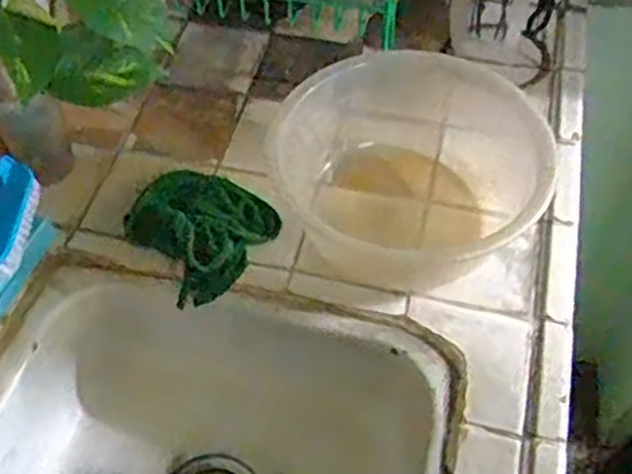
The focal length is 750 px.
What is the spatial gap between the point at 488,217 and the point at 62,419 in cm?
44.4

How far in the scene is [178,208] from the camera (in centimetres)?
70.5

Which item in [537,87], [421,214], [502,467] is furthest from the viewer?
[537,87]

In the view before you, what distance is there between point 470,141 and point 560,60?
0.493 ft

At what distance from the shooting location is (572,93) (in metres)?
0.831

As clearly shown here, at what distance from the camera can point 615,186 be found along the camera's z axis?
0.984 meters

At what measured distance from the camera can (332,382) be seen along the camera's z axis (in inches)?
27.63

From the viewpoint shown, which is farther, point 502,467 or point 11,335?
point 11,335

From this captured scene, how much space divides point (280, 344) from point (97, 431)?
19.7 cm

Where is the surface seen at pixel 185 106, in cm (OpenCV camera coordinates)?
(-14.5, -14.5, 82.7)

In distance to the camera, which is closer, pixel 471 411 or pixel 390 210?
pixel 471 411

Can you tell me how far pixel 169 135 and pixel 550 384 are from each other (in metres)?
0.455

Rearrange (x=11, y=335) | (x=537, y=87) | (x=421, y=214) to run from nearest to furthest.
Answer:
(x=11, y=335), (x=421, y=214), (x=537, y=87)

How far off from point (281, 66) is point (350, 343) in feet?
1.319

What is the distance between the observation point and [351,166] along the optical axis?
74.7cm

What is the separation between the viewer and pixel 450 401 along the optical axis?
0.626 m

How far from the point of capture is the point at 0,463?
2.064 ft

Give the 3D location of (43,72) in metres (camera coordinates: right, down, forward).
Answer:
(-0.238, -0.143, 0.649)

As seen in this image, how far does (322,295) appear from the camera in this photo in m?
0.675

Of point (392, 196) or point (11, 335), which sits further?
point (392, 196)

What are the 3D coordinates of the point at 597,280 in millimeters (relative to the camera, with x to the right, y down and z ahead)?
(392, 61, 1057)

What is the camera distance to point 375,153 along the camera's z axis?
75.6 centimetres

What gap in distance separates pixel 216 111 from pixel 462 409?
41.3 centimetres
